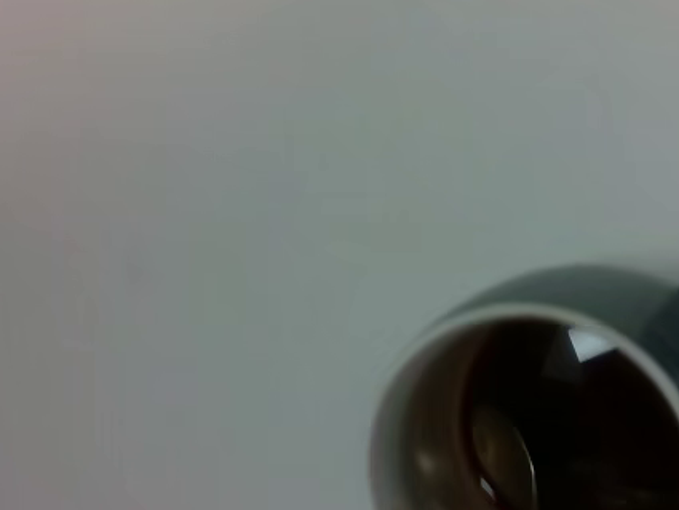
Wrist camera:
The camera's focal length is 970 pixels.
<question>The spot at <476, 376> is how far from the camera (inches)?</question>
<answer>Roughly 11.3 inches</answer>
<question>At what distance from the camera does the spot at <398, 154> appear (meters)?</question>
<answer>Roughly 0.312 meters</answer>
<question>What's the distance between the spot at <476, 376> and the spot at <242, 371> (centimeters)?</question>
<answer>Roughly 9.4 centimeters</answer>
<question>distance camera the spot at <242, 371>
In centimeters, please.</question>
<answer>Roughly 34.3 centimeters</answer>
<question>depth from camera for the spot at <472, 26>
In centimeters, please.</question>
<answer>Roughly 30.0 centimeters</answer>
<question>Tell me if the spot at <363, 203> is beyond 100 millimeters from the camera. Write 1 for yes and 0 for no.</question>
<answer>1</answer>
